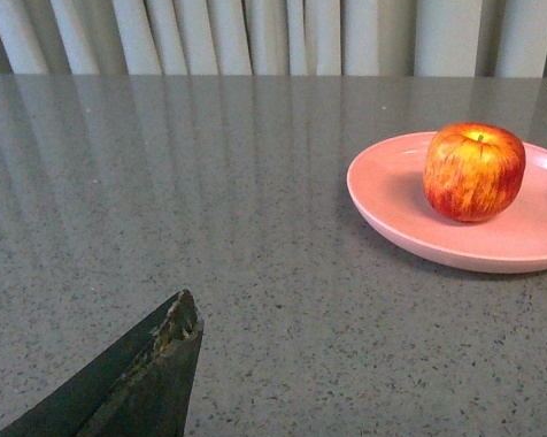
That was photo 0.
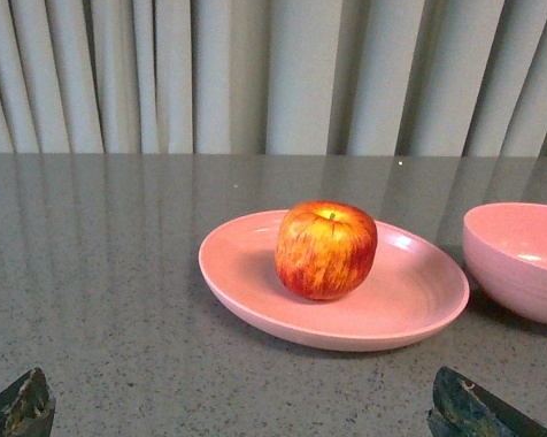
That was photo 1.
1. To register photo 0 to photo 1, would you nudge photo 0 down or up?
down
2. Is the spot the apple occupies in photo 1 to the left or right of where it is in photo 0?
left
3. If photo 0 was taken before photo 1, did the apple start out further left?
no
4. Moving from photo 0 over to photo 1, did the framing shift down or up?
up
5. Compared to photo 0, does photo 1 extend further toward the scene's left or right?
right
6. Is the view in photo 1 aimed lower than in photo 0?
no
